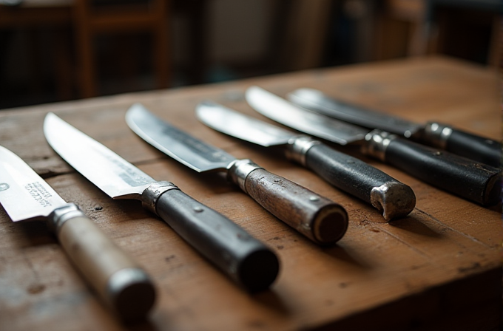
Let's figure out how wide the worn wooden handle seen at x=104, y=265 is.
A: 2.7 cm
B: 5.3 cm
Answer:
A
Would a ruler show the knife handle seen at x=214, y=236 as wider than 1 cm?
A: No
B: Yes
Answer:
B
Could you tell me the width of the wooden handle seen at x=292, y=202?
A: 10.8 cm
B: 5.3 cm
C: 2.6 cm
D: 21.9 cm
Answer:
C
